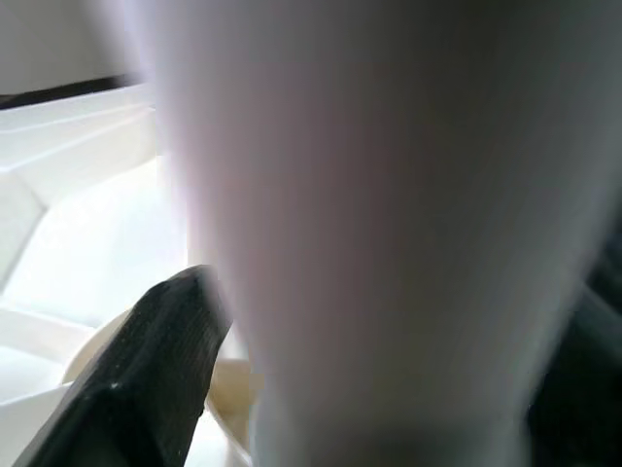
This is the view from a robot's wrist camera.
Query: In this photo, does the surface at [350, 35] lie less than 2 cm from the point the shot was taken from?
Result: No.
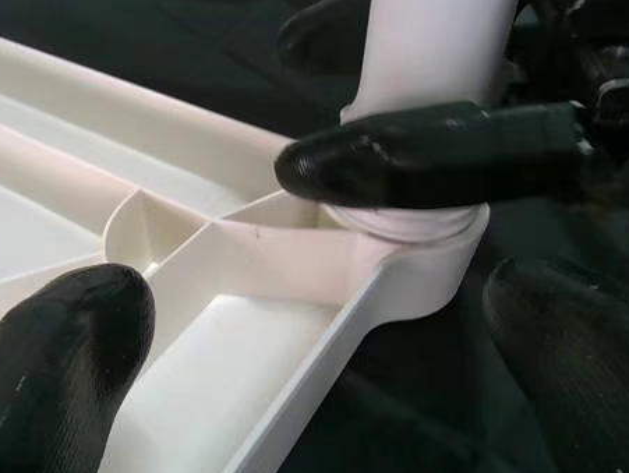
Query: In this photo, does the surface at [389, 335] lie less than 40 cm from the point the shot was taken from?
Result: Yes.
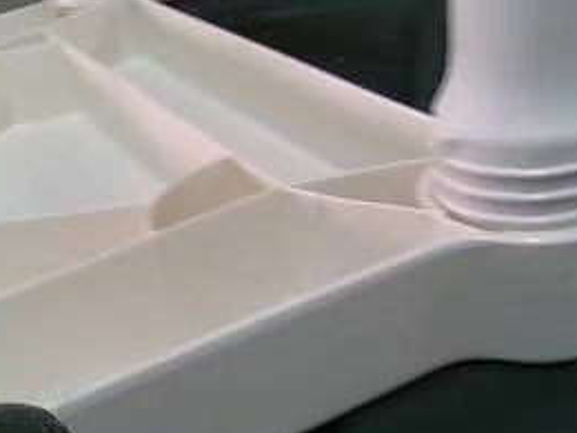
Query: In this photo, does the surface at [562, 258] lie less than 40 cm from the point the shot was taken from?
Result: Yes.
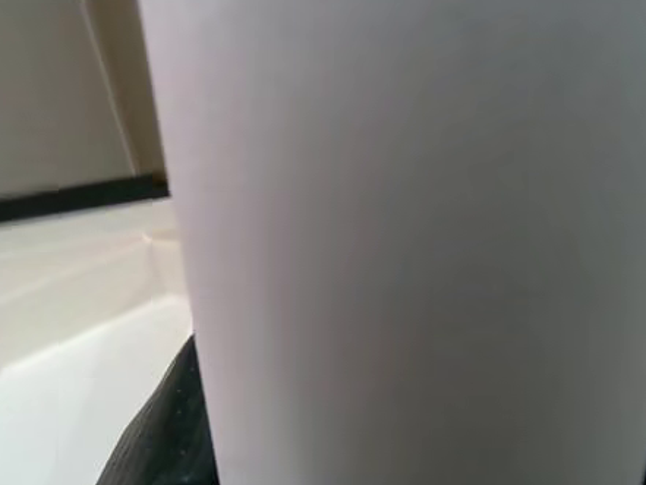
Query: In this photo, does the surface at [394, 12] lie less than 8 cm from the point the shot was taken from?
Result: Yes.
